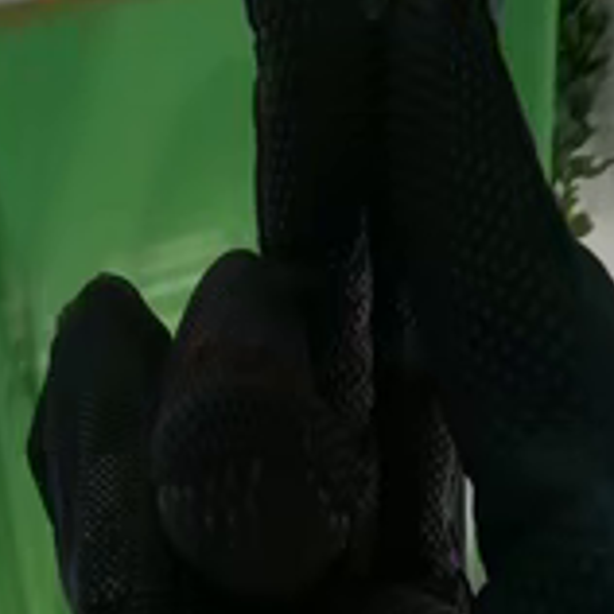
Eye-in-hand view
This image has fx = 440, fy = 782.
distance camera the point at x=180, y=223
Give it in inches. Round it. Roughly 47 inches.
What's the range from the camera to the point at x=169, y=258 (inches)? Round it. Roughly 47 inches.
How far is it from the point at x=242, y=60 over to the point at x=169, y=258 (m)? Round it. Roughly 0.36 metres.
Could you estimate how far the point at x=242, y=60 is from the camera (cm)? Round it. Roughly 114 centimetres.
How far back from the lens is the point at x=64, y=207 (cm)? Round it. Roughly 112 centimetres.
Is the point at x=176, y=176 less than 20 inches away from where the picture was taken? Nope.
